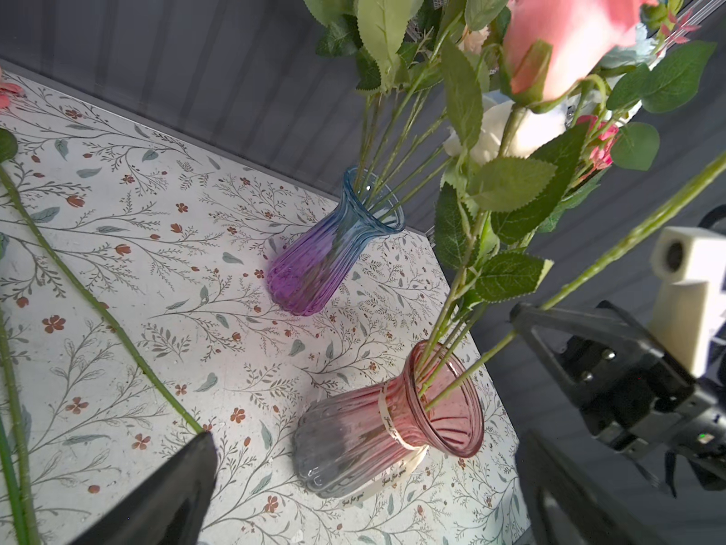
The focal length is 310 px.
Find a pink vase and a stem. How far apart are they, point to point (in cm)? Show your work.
Pink vase: at (346, 447), depth ≈ 31.9 cm
Stem: at (177, 403), depth ≈ 32.1 cm
Gap across the image ≈ 18.3 cm
Depth gap = 32.1 − 31.9 = 0.2 cm
Total distance = √(gap across the image² + depth gap²) = √(18.3² + 0.2²) = 18.3 cm
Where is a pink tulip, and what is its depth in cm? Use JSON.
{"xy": [582, 27], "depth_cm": 12.1}
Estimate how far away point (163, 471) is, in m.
0.075
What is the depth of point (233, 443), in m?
0.339
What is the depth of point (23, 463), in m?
0.239
